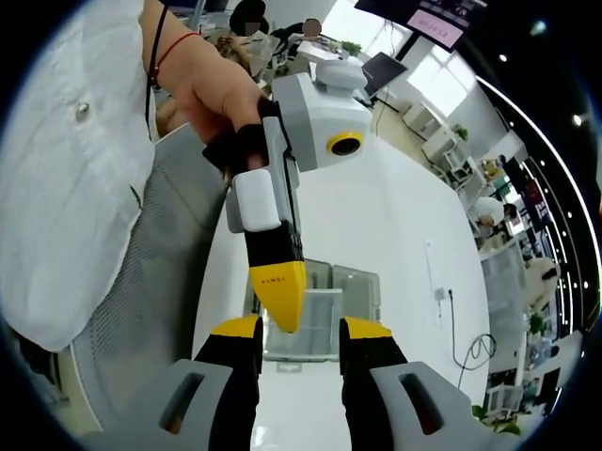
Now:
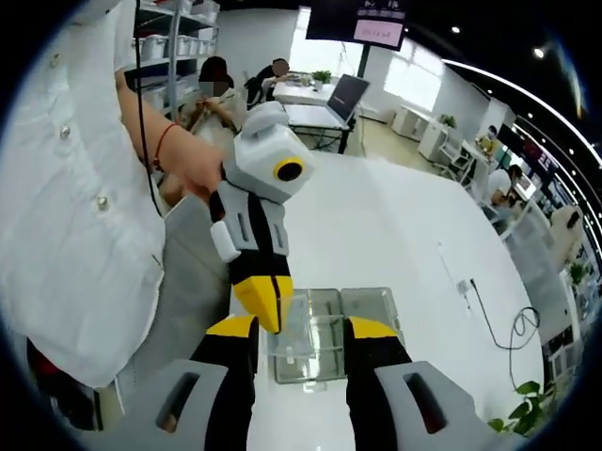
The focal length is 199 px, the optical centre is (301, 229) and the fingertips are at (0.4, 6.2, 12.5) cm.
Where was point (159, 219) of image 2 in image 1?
[149, 144]
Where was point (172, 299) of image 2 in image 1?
[145, 243]
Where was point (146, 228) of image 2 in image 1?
[130, 153]
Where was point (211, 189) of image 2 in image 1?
[238, 122]
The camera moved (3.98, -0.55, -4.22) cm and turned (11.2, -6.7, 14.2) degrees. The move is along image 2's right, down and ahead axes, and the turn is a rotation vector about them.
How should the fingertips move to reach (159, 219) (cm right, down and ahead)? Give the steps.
Match in image 1: (149, 144)
Lens distortion: too large to triangulate
Estimated depth ≈ 23.4 cm
Right of the camera ≈ -20.5 cm
Down from the camera ≈ -1.5 cm
From the fingertips = (right, down, depth) − fingertips = (-20.5, -1.5, 23.4) − (0.4, 6.2, 12.5) = (-20.9, -7.7, 10.9) cm
Between the fingers? no
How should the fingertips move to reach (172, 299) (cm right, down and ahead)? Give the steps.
Match in image 1: (145, 243)
Lens distortion: too large to triangulate
Estimated depth ≈ 24.3 cm
Right of the camera ≈ -19.7 cm
Down from the camera ≈ 10.6 cm
From the fingertips = (right, down, depth) − fingertips = (-19.7, 10.6, 24.3) − (0.4, 6.2, 12.5) = (-20.1, 4.4, 11.8) cm
Between the fingers? no
